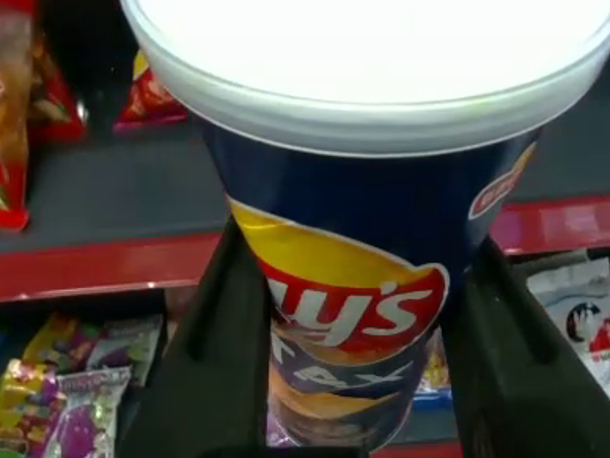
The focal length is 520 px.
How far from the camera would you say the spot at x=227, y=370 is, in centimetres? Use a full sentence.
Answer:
The distance between the camera and the spot at x=227, y=370 comes out to 7.5 cm.
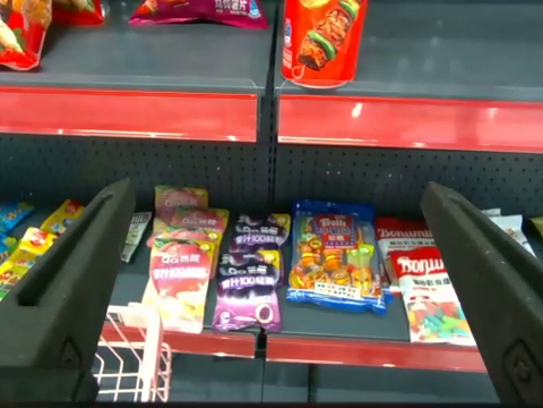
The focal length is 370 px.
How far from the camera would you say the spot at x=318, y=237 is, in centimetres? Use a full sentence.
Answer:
The distance between the camera and the spot at x=318, y=237 comes out to 68.4 cm.
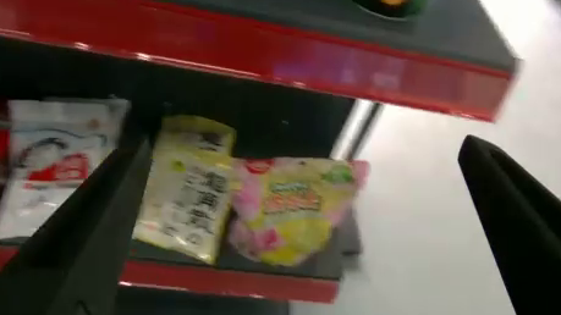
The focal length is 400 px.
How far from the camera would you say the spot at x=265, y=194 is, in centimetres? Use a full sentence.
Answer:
The distance between the camera and the spot at x=265, y=194 comes out to 52.4 cm.
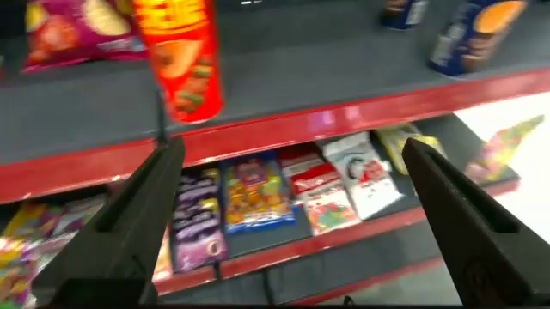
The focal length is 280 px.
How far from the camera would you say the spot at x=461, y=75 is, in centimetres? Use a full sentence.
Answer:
The distance between the camera and the spot at x=461, y=75 comes out to 36.6 cm.
